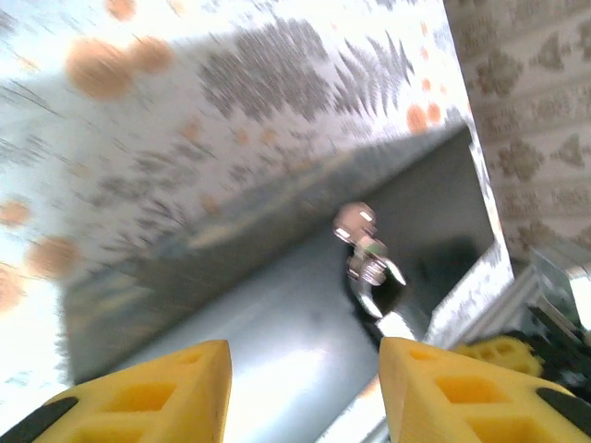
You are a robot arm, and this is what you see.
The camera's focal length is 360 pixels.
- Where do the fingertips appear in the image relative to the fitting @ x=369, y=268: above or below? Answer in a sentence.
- In the image, the fingertips are below the fitting @ x=369, y=268.
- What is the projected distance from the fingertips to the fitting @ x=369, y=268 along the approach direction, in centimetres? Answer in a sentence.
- The fingertips would come level with the fitting @ x=369, y=268 after a forward move of 7.0 centimeters.
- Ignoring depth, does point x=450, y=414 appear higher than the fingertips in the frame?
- No.
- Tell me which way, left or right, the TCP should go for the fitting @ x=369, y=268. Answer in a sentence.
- The fitting @ x=369, y=268 is positioned to the gripper's right.
